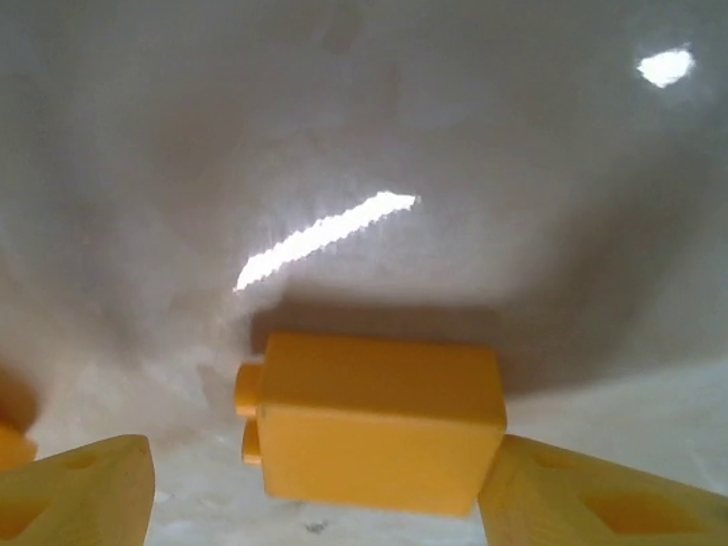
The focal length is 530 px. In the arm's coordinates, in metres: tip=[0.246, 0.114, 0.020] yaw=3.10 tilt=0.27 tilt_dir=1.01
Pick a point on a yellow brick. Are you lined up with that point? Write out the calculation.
Yellow brick: pixel (372, 417)
Going straight down, the gripper lands at: (315, 460)
Offset right in the picture ≈ 0.008 m
Offset up in the picture ≈ 0.016 m
Picture right, in the arm's axes = (cos(yaw), sin(yaw)) = (cos(3.10), sin(3.10)) = (-0.999, 0.042)
Picture up, in the arm's axes = (-sin(yaw), cos(yaw)) = (-0.042, -0.999)
Move = offset right × picture right + offset up × picture up = 0.008 × (-0.999, 0.042) + 0.016 × (-0.042, -0.999) = (-0.009, -0.016) m
Target = tip + move = (0.246, 0.114) + (-0.009, -0.016) = (0.237, 0.098) m
Distance to move = √((-0.009)² + (-0.016)²) = 0.018 m
Lined up (within 0.02 m)? 0.018 < 0.02, so yes
